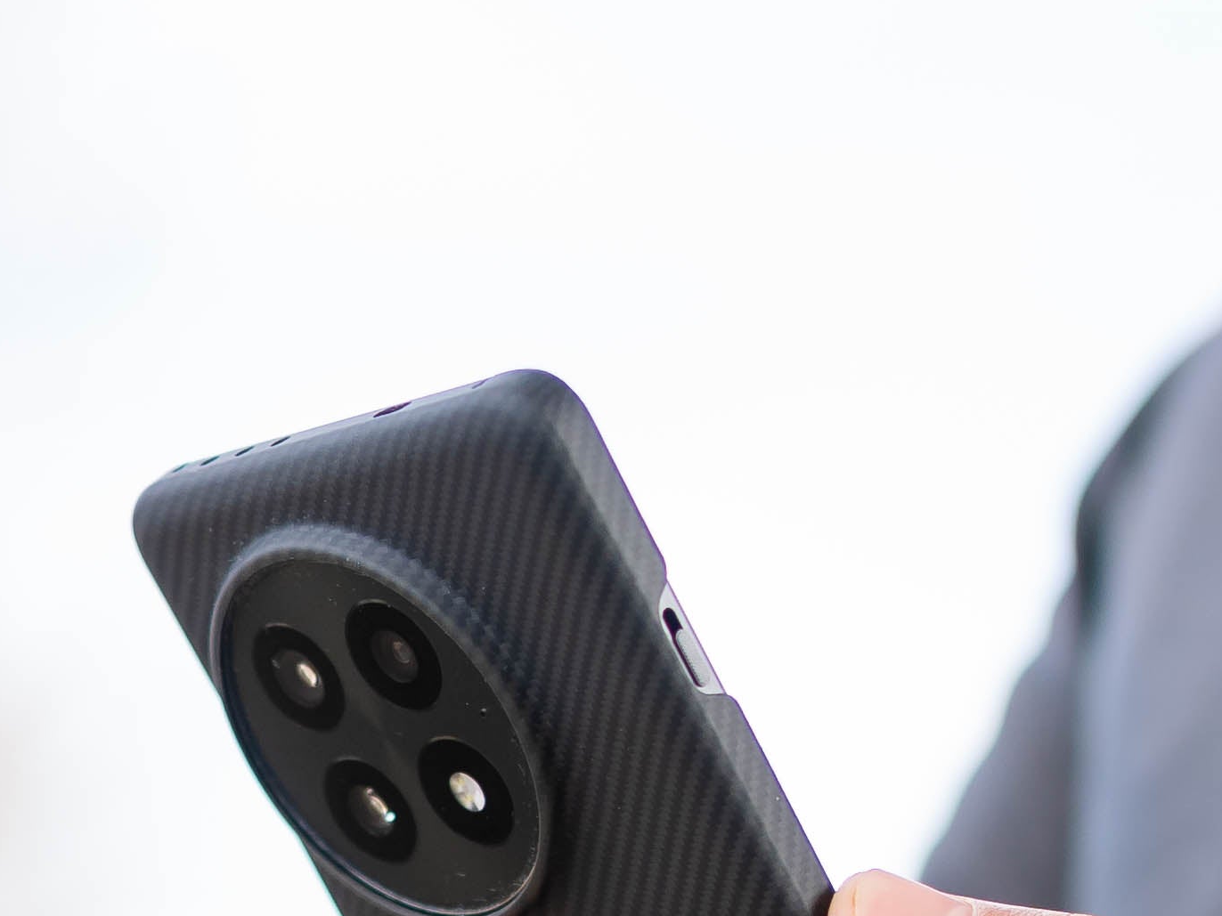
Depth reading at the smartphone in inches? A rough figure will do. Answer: approximately 10in
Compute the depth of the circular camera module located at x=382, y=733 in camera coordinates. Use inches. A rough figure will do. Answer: approximately 11in
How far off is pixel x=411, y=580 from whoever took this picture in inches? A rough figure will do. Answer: approximately 10in
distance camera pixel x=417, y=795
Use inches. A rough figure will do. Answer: approximately 11in
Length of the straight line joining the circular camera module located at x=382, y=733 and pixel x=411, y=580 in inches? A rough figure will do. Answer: approximately 1in
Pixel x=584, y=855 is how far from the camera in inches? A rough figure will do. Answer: approximately 11in
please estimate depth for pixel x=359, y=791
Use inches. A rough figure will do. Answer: approximately 11in
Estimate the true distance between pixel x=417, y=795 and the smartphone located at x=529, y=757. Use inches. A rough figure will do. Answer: approximately 1in
